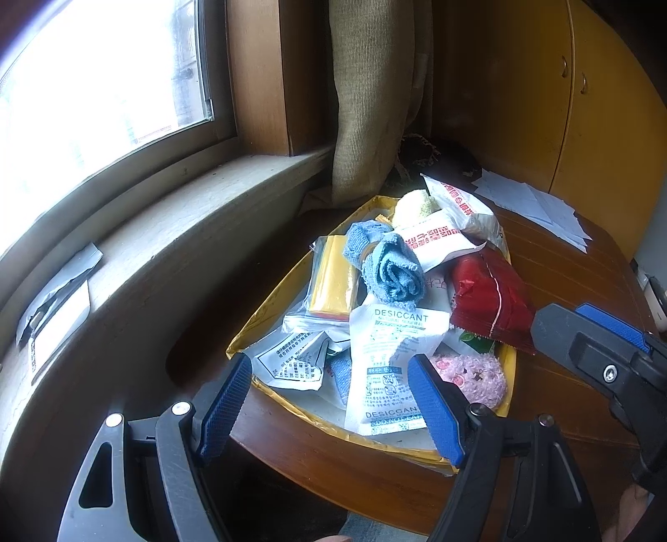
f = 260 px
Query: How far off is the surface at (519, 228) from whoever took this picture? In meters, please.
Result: Approx. 0.368 m
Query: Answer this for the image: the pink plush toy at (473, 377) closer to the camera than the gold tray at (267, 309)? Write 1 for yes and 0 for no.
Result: 1
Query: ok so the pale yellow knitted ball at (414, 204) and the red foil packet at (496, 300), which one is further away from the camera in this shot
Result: The pale yellow knitted ball
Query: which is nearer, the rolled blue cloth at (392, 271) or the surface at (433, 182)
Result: The rolled blue cloth at (392, 271)
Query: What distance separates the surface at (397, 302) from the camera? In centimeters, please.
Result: Approx. 15.6 cm
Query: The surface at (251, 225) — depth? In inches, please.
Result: Approx. 11.4 in
